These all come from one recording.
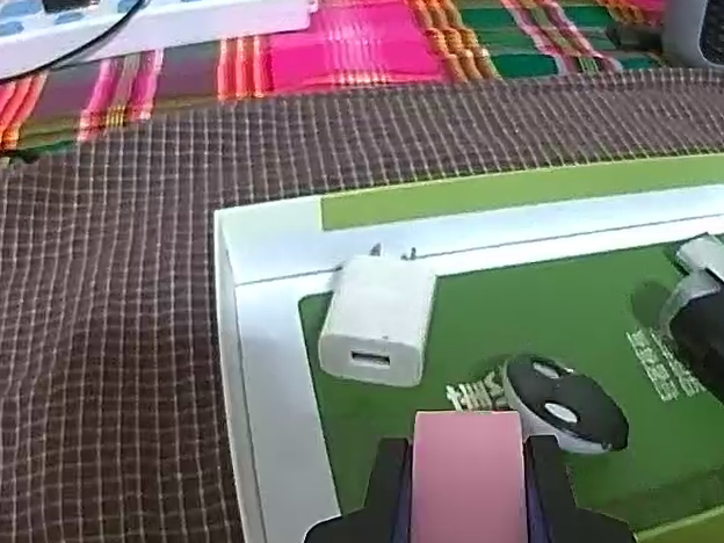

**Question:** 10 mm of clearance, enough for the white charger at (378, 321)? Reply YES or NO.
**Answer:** NO

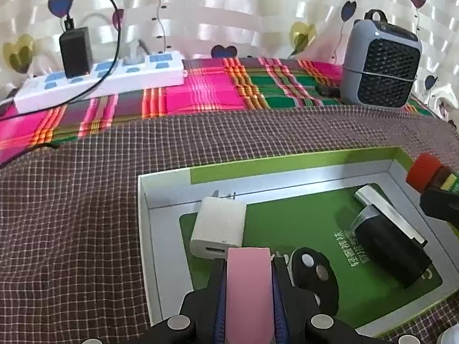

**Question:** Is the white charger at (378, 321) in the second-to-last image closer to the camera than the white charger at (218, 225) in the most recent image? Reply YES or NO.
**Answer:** NO

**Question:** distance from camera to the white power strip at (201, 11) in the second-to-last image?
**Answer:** 391 mm

